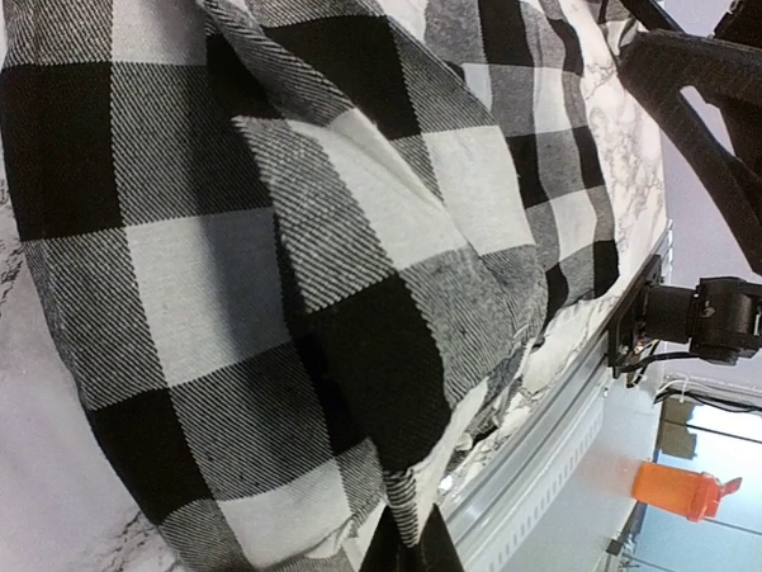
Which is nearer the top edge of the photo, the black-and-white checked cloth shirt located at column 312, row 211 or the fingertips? The black-and-white checked cloth shirt located at column 312, row 211 is nearer the top of the photo than the fingertips.
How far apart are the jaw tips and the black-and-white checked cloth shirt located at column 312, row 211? Around 74 millimetres to the black-and-white checked cloth shirt located at column 312, row 211.
